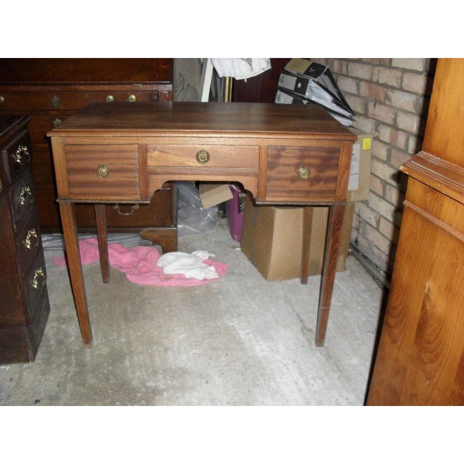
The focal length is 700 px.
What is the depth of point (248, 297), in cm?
274.0
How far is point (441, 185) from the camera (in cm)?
165.9
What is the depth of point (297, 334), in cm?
254.6
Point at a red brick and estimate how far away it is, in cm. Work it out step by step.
Position in the image: (402, 100)
Edges: (385, 94), (417, 105)
Apparent span = √((417 - 385)² + (105 - 94)²) = 34 px
Physical span ≈ 12.8 cm
Distance = focal length · physical span / apparent span = 700 · 12.8 / 34 = 263.5 cm
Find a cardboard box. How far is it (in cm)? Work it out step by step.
Position in the image: (285, 239)
Edges: (241, 239), (349, 240)
Apparent span = √((349 - 241)² + (240 - 239)²) = 108 px
Physical span ≈ 43.6 cm
Distance = focal length · physical span / apparent span = 700 · 43.6 / 108 = 282.6 cm
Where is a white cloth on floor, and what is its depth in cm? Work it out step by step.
Position in the image: (188, 264)
Edges: (158, 260), (215, 269)
Apparent span = √((215 - 158)² + (269 - 260)²) = 58 px
Physical span ≈ 24.0 cm
Distance = focal length · physical span / apparent span = 700 · 24.0 / 58 = 289.7 cm
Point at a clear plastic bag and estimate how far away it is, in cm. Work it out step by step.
Position in the image: (192, 210)
Edges: (180, 181), (202, 233)
Apparent span = √((202 - 180)² + (233 - 181)²) = 56 px
Physical span ≈ 26.2 cm
Distance = focal length · physical span / apparent span = 700 · 26.2 / 56 = 327.5 cm
